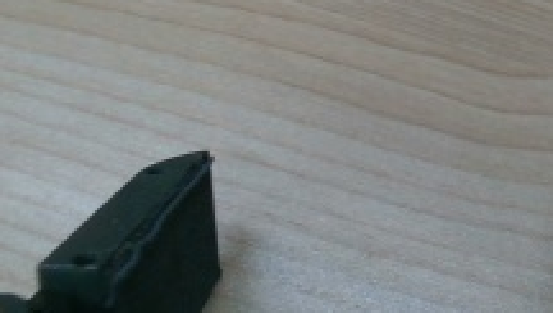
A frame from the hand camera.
(1) Check whether the distance from the camera to the spot at column 459, row 8 is below 80 millimetres. (yes/no)
Solution: No
(2) Check whether the distance from the camera to the spot at column 49, row 245 is below 200 millimetres. (yes/no)
Solution: Yes
(3) Check whether the distance from the camera to the spot at column 282, row 296 is below 200 millimetres. (yes/no)
Solution: Yes
